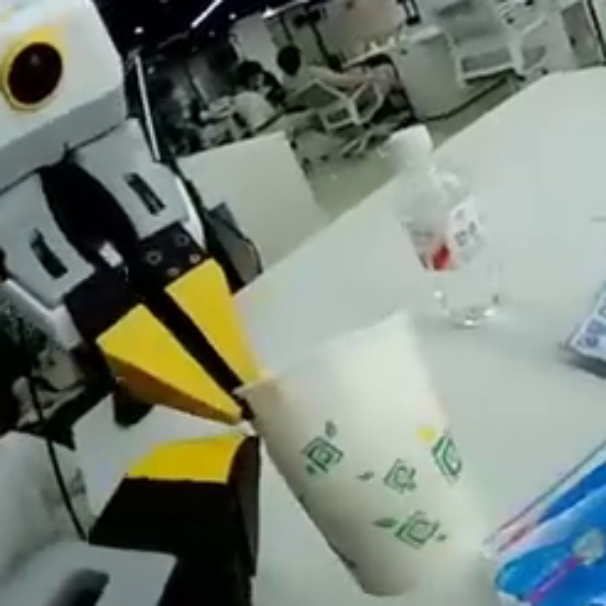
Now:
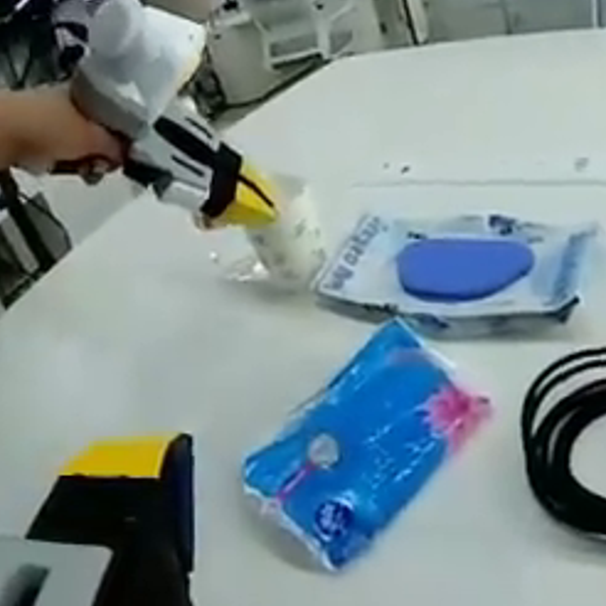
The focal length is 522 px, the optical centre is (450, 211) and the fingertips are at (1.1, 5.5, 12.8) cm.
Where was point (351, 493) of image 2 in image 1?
out of view
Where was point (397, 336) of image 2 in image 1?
out of view
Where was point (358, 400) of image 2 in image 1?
out of view
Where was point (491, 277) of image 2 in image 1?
out of view
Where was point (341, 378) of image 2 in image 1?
out of view
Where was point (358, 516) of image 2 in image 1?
out of view
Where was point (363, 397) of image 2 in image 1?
out of view
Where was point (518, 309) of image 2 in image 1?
out of view
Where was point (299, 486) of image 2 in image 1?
[556, 585]
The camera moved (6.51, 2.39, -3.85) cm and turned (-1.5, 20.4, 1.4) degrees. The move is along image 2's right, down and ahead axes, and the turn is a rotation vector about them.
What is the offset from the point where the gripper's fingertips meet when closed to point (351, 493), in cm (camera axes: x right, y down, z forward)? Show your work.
Same point in image 1: out of view, so can't triangulate
Depth by eye ≈ 24.6 cm
Right of the camera ≈ -5.3 cm
Down from the camera ≈ 15.1 cm
From the fingertips = (right, down, depth) − fingertips = (-5.3, 15.1, 24.6) − (1.1, 5.5, 12.8) = (-6.4, 9.6, 11.8) cm
Would the fingertips close on that exact spot? no
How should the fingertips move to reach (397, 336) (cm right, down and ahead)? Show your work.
Same point in image 1: out of view, so can't triangulate
Depth by eye ≈ 30.0 cm
Right of the camera = (x − centre x) × depth ÷ focal length = (397 − 450) × 30.0 ÷ 522 = -3.0 cm
Down from the camera = (y − centre y) × depth ÷ focal length = (336 − 211) × 30.0 ÷ 522 = 7.2 cm
From the fingertips = (right, down, depth) − fingertips = (-3.0, 7.2, 30.0) − (1.1, 5.5, 12.8) = (-4.1, 1.7, 17.2) cm
Would the fingertips close on that exact spot? no
